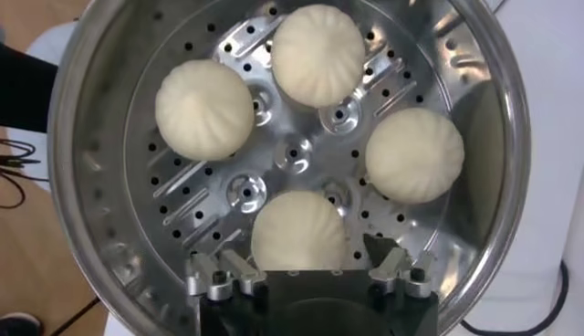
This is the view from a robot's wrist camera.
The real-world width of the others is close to seventy-one millimetres.
